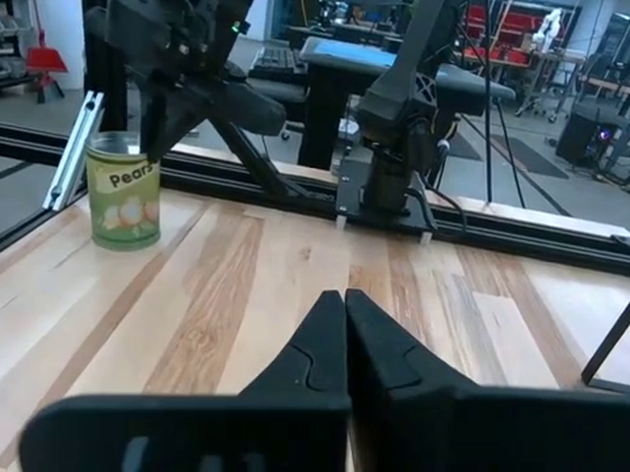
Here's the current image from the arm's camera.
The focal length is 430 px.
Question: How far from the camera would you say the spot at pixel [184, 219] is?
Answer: Roughly 492 mm.

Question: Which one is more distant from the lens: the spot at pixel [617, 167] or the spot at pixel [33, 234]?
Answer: The spot at pixel [617, 167].

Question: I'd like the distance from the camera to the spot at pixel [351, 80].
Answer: Roughly 911 mm.

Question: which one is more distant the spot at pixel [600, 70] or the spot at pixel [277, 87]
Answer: The spot at pixel [600, 70].

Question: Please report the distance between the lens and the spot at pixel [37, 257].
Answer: Roughly 381 mm.

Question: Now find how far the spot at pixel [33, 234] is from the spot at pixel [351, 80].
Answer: Roughly 697 mm.

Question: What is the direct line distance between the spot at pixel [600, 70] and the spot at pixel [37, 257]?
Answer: Roughly 5078 mm.

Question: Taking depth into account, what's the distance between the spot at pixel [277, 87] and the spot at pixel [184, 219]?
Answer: Roughly 595 mm.

